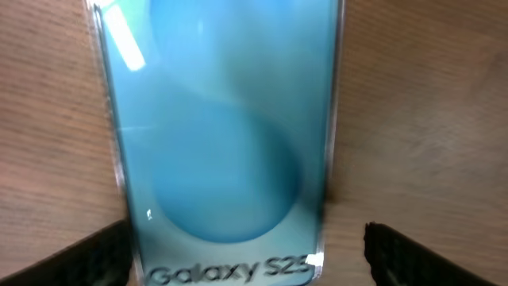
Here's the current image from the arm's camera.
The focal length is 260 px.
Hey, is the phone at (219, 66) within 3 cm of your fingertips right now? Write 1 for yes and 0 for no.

0

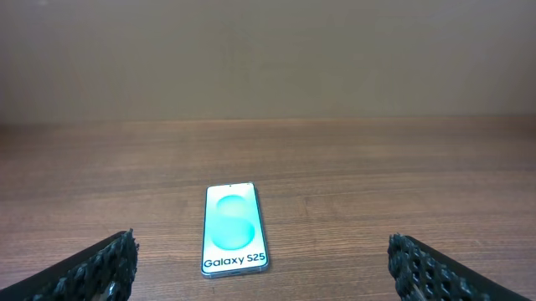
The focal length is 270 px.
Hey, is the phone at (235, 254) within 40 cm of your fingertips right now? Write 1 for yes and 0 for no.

1

